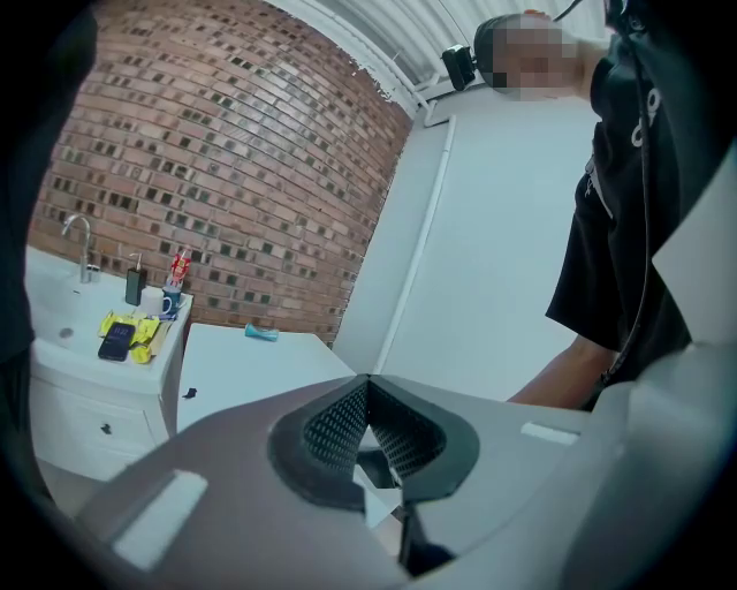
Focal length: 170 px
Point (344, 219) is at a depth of 96.3 cm.
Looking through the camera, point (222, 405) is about 28.8 cm away.
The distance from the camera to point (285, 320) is 89.1 cm.
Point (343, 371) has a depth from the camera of 67.6 cm.
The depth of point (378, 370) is 84.5 cm.
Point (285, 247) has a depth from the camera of 78.9 cm.
